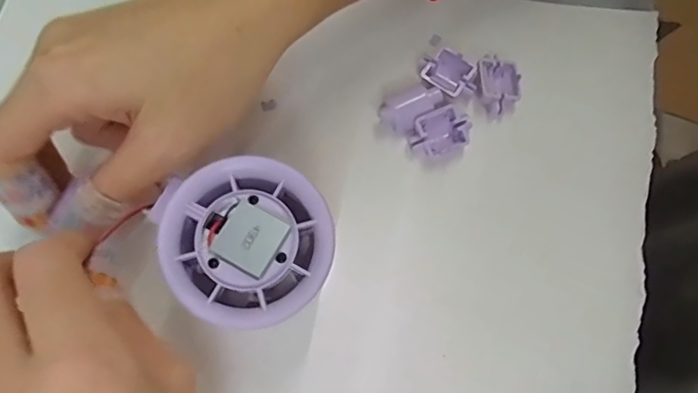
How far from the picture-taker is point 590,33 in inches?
10.14

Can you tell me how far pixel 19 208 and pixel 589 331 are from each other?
0.227 metres

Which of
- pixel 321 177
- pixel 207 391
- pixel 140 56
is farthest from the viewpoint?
pixel 321 177

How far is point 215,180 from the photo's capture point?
0.610 ft

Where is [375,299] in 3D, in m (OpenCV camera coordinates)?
(0.012, 0.045, 0.232)

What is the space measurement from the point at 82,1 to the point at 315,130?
137 millimetres

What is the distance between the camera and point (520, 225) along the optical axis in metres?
0.236

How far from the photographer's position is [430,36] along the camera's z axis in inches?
10.21

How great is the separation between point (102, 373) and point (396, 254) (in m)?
0.135

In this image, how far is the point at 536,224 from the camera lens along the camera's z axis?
23.4 cm

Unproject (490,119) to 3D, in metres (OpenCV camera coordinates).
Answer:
(0.067, -0.036, 0.247)

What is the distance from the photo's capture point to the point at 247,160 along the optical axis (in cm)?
18.6

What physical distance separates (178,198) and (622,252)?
18.2 centimetres

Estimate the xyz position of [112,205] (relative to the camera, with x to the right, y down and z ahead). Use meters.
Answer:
(-0.086, 0.003, 0.190)

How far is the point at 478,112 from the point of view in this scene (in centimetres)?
24.7

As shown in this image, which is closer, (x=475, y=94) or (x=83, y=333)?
(x=83, y=333)

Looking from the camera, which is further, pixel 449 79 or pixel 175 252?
pixel 449 79

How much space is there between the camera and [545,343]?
0.723ft

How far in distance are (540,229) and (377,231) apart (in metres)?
0.073

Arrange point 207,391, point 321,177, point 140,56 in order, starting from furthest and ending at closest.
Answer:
1. point 321,177
2. point 207,391
3. point 140,56

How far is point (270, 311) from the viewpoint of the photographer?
174mm

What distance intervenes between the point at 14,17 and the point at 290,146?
14.7cm

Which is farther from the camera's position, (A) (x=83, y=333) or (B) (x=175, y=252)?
(B) (x=175, y=252)
